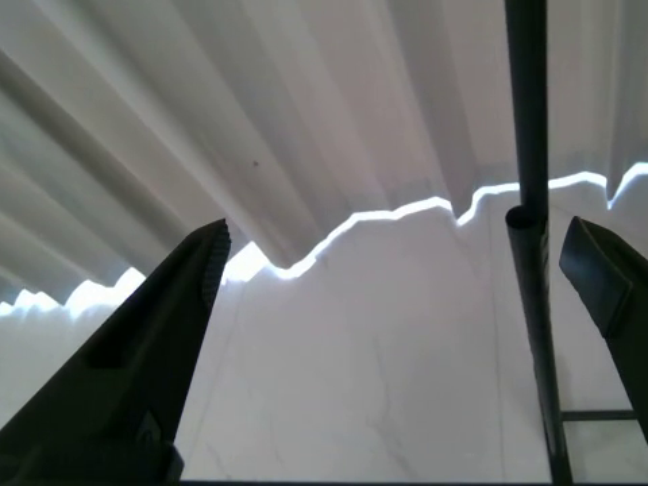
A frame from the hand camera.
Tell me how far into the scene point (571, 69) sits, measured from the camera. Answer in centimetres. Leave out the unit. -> 97.3
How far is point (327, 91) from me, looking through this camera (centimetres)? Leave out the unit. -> 105.2
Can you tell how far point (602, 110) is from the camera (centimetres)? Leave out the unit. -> 101.6
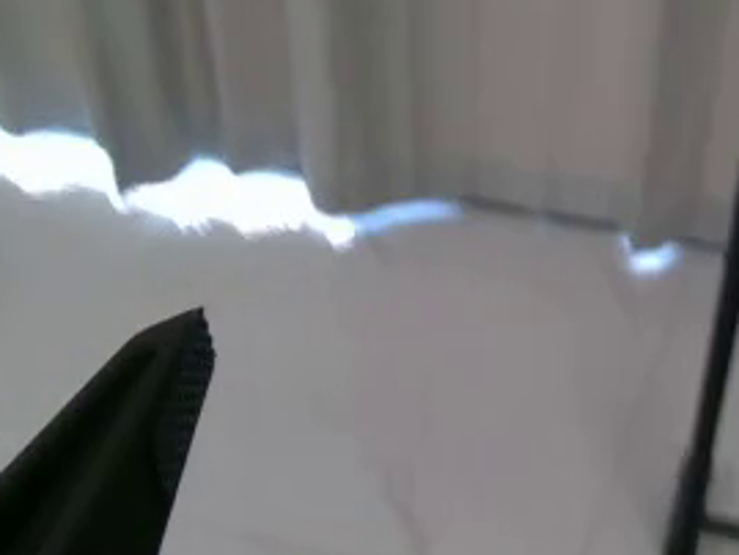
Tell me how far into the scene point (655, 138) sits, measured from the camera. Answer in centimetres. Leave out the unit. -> 143.6
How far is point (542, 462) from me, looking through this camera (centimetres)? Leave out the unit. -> 111.3
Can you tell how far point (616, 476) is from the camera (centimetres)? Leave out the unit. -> 108.6
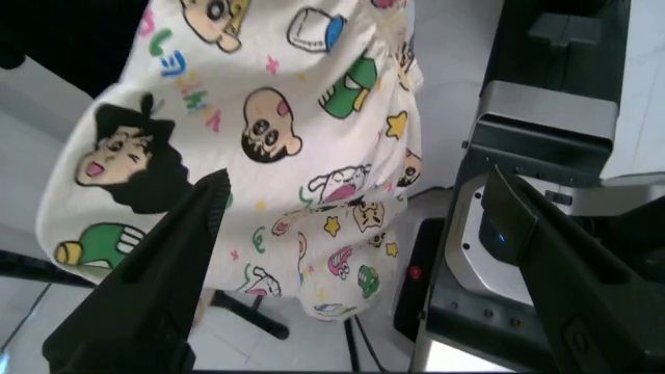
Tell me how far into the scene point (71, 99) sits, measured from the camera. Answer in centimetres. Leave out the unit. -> 117.0
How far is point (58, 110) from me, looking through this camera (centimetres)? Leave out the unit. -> 114.8
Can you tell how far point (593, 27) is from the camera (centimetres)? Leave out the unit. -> 43.8
